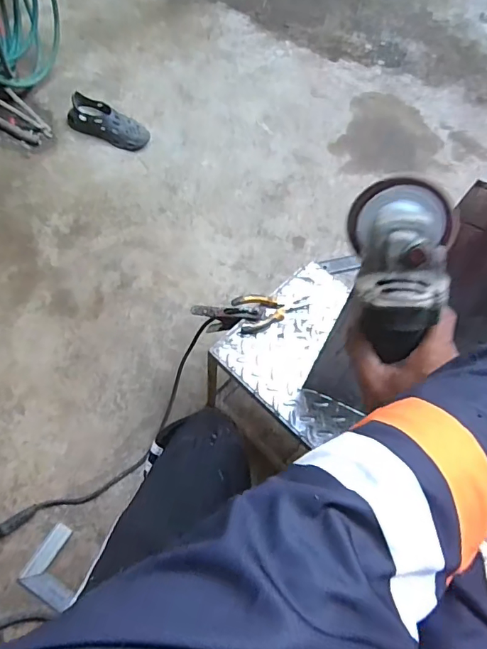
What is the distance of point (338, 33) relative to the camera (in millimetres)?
1904

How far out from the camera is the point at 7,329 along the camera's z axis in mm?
1150

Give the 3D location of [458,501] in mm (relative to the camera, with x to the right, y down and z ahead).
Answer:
(98, 81, 217)

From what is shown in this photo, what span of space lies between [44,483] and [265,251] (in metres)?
0.823

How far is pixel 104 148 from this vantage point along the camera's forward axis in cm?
147.4

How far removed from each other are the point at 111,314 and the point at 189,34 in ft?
4.358

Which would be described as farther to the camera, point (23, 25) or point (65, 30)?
point (65, 30)

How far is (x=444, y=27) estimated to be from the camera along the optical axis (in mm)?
1990

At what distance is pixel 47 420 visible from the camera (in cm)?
105.5

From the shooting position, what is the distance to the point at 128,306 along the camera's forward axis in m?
1.216

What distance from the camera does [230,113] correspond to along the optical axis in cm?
164.3

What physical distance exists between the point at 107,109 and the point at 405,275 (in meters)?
1.421

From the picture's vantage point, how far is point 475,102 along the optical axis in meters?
1.767

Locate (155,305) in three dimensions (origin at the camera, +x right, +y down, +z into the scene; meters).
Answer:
(-0.234, -0.051, 1.222)

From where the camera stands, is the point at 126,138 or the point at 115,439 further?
the point at 126,138

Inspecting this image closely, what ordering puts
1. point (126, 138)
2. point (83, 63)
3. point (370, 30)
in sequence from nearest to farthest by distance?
point (126, 138) → point (83, 63) → point (370, 30)

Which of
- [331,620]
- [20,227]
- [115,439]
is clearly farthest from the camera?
[20,227]

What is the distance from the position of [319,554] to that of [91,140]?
1.564 m

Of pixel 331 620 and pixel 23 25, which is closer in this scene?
pixel 331 620

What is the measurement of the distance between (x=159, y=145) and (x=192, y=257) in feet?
1.619

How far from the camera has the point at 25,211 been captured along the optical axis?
4.391ft

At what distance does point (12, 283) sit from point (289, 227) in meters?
0.794

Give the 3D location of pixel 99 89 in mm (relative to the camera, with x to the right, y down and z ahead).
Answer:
(-530, -869, 1650)
